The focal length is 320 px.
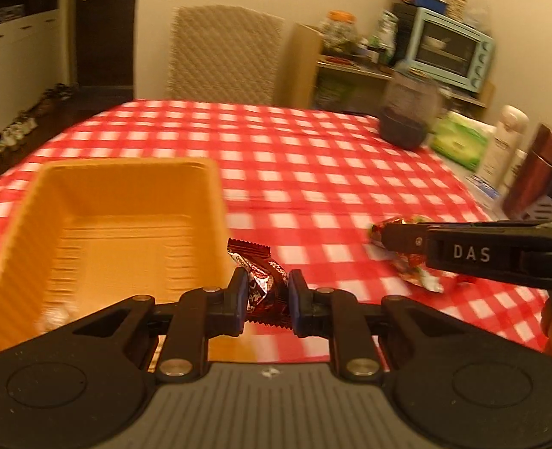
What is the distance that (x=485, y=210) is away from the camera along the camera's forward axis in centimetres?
51.3

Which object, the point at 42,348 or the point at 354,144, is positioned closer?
the point at 42,348

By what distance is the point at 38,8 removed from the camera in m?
1.719

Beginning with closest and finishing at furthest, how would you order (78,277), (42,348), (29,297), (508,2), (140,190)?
1. (42,348)
2. (29,297)
3. (78,277)
4. (140,190)
5. (508,2)

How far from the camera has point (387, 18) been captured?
115.8 cm

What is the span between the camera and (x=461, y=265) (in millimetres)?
126

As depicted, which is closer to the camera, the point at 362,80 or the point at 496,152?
the point at 496,152

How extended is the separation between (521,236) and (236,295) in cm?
10.9

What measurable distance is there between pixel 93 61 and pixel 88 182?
316.3cm

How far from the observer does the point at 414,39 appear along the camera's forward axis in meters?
1.076

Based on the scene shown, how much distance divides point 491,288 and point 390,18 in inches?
51.17

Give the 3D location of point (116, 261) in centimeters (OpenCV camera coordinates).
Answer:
(-17.0, 4.2, 31.1)

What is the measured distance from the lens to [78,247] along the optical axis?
0.310 meters

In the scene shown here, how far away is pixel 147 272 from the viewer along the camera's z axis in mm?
308

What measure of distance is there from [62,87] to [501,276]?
11.083ft

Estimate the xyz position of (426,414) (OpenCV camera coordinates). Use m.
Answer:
(0.027, 0.035, 0.046)

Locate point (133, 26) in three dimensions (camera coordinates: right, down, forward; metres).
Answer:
(-1.354, -1.840, 2.364)

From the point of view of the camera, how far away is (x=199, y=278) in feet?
1.017

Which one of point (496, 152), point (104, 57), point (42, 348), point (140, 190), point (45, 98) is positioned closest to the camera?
point (42, 348)

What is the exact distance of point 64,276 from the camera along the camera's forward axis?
0.912 feet

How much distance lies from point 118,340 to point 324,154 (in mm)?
539

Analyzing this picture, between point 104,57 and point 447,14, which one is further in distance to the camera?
point 104,57

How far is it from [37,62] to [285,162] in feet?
9.158
